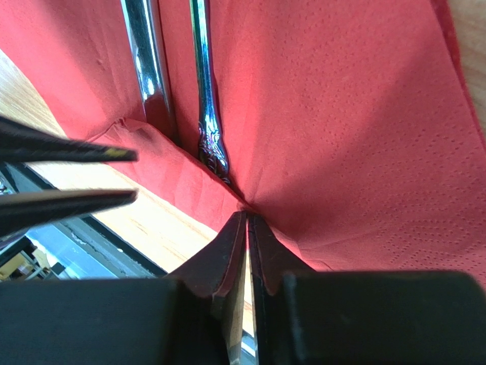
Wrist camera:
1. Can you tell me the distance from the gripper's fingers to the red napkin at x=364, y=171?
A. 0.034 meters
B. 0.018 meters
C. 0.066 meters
C
